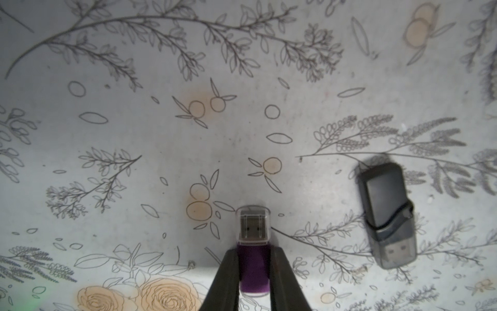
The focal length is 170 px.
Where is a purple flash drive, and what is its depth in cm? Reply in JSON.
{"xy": [252, 215], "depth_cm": 8.4}
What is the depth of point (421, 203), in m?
0.084
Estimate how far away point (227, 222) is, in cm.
8.6
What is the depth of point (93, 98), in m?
0.068
